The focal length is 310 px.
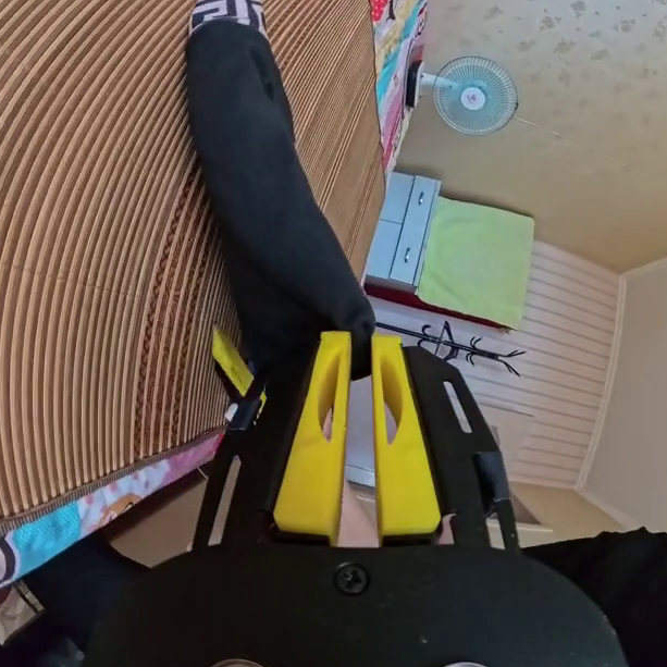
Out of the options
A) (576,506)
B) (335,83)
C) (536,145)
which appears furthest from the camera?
(576,506)

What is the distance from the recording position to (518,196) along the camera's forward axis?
2037 millimetres

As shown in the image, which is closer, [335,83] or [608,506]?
[335,83]

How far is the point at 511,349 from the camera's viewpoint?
2452 millimetres

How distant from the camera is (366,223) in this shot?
3.411ft

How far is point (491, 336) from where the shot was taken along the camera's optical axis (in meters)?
2.48

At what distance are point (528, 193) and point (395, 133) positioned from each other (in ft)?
5.01

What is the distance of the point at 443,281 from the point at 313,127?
207.4cm

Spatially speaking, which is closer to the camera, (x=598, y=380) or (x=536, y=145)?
(x=536, y=145)

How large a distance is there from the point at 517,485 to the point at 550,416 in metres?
0.75

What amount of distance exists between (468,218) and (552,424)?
2.14 m

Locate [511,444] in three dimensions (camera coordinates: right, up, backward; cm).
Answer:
(158.2, -100.1, -233.2)

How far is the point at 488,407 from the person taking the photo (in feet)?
8.05

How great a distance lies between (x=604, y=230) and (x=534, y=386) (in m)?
1.59

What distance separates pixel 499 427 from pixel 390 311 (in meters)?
1.41

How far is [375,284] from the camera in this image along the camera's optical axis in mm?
2400

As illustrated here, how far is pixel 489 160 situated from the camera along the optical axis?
1.79 meters

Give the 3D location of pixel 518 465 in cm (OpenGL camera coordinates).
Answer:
(176.3, -128.0, -244.1)

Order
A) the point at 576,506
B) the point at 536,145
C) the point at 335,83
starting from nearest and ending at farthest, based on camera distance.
the point at 335,83, the point at 536,145, the point at 576,506

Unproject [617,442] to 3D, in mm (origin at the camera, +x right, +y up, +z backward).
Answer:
(2733, -1064, -2032)

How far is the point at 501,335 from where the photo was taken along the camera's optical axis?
2474mm

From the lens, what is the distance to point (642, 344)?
1.98m

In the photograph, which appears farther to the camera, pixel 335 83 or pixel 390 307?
pixel 390 307
